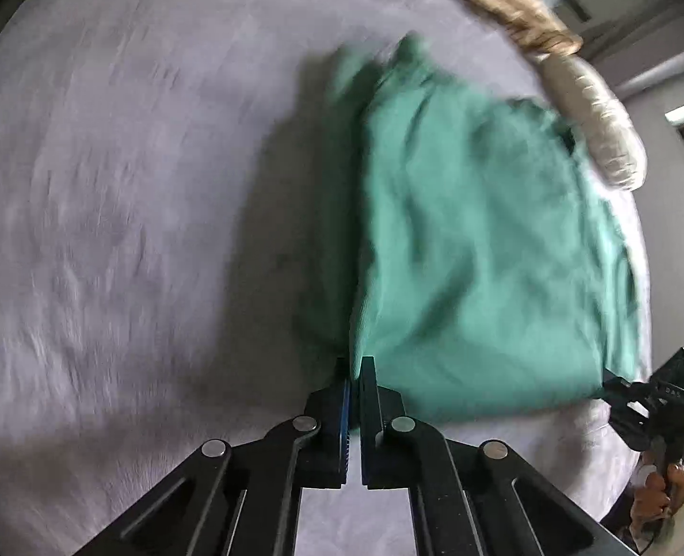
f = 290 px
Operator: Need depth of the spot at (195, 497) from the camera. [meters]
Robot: 0.046 m
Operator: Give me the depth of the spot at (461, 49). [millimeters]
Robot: 282 mm
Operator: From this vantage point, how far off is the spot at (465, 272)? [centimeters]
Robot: 16.9 cm
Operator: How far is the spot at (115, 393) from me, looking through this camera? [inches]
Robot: 4.0 in
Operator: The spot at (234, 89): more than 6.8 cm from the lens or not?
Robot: yep
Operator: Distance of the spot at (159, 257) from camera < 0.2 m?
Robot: yep
